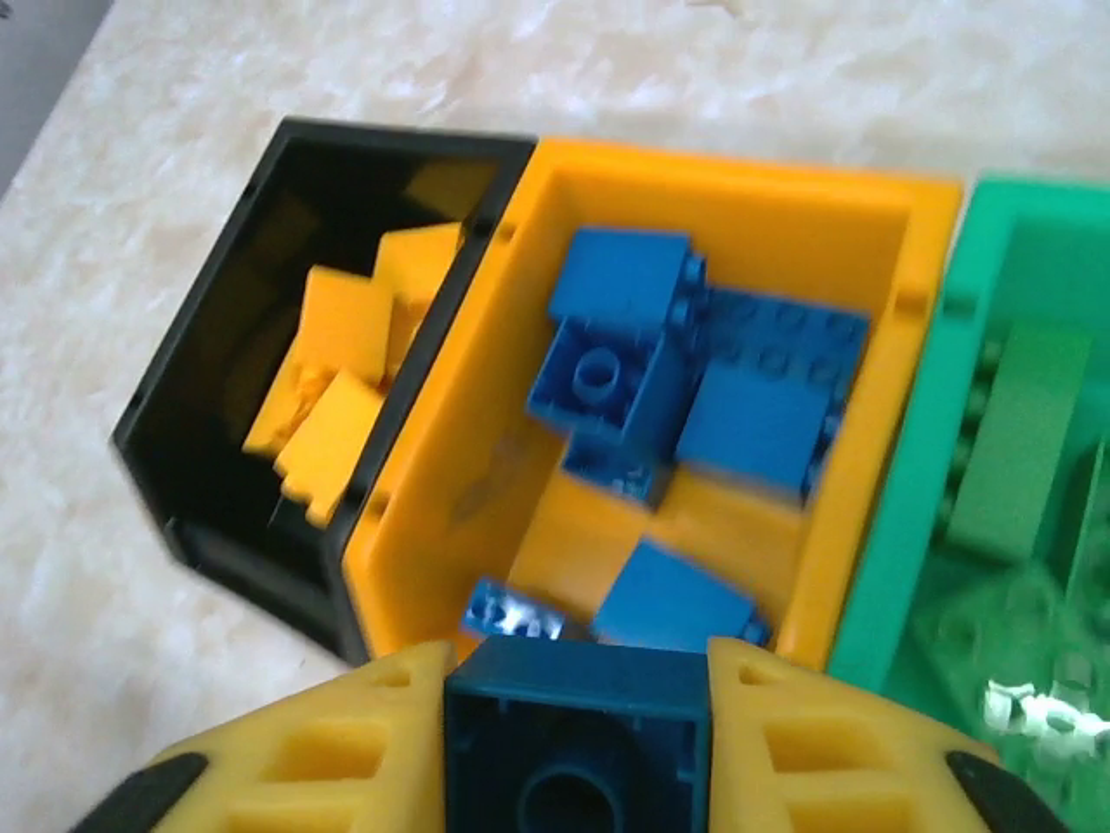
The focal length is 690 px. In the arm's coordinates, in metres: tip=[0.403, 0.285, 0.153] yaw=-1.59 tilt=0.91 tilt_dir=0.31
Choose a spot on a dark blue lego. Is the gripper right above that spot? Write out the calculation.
Dark blue lego: pixel (580, 710)
Spot straight below the gripper: (560, 681)
Error right in the image ~ 0.006 m
Error up in the image ~ -0.004 m
Image right, in the arm's axes = (cos(yaw), sin(yaw)) = (cos(-1.59), sin(-1.59)) = (-0.019, -1.000)
Image up, in the arm's axes = (-sin(yaw), cos(yaw)) = (1.000, -0.019)
Move = error right * image right + error up * image up = 0.006 * (-0.019, -1.000) + (-0.004) * (1.000, -0.019) = (-0.004, -0.006) m
Goal = tip + move = (0.403, 0.285) + (-0.004, -0.006) = (0.399, 0.279) m
Distance to move = sqrt((-0.004)**2 + (-0.006)**2) = 0.007 m
Lined up (within 0.02 m)? 0.007 < 0.02, so yes
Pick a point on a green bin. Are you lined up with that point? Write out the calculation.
Green bin: pixel (885, 556)
Spot straight below the gripper: (560, 681)
Error right in the image ~ 0.047 m
Error up in the image ~ 0.025 m
Image right, in the arm's axes = (cos(yaw), sin(yaw)) = (cos(-1.59), sin(-1.59)) = (-0.019, -1.000)
Image up, in the arm's axes = (-sin(yaw), cos(yaw)) = (1.000, -0.019)
Move = error right * image right + error up * image up = 0.047 * (-0.019, -1.000) + 0.025 * (1.000, -0.019) = (0.024, -0.047) m
Goal = tip + move = (0.403, 0.285) + (0.024, -0.047) = (0.427, 0.238) m
Distance to move = sqrt(0.024**2 + (-0.047)**2) = 0.053 m
Lined up (within 0.02 m)? 0.053 >= 0.02, so no
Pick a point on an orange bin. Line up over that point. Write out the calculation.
Orange bin: pixel (434, 519)
Spot straight below the gripper: (560, 681)
Error right in the image ~ -0.072 m
Error up in the image ~ 0.049 m
Image right, in the arm's axes = (cos(yaw), sin(yaw)) = (cos(-1.59), sin(-1.59)) = (-0.019, -1.000)
Image up, in the arm's axes = (-sin(yaw), cos(yaw)) = (1.000, -0.019)
Move = error right * image right + error up * image up = -0.072 * (-0.019, -1.000) + 0.049 * (1.000, -0.019) = (0.050, 0.071) m
Goal = tip + move = (0.403, 0.285) + (0.050, 0.071) = (0.453, 0.356) m
Distance to move = sqrt(0.050**2 + 0.071**2) = 0.087 m
Lined up to begin with (within 0.02 m)? 0.087 >= 0.02, so no
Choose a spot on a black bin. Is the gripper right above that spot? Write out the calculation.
Black bin: pixel (208, 467)
Spot straight below the gripper: (560, 681)
Error right in the image ~ -0.190 m
Error up in the image ~ 0.085 m
Image right, in the arm's axes = (cos(yaw), sin(yaw)) = (cos(-1.59), sin(-1.59)) = (-0.019, -1.000)
Image up, in the arm's axes = (-sin(yaw), cos(yaw)) = (1.000, -0.019)
Move = error right * image right + error up * image up = -0.190 * (-0.019, -1.000) + 0.085 * (1.000, -0.019) = (0.089, 0.188) m
Goal = tip + move = (0.403, 0.285) + (0.089, 0.188) = (0.492, 0.473) m
Distance to move = sqrt(0.089**2 + 0.188**2) = 0.208 m
Lined up (within 0.02 m)? 0.208 >= 0.02, so no
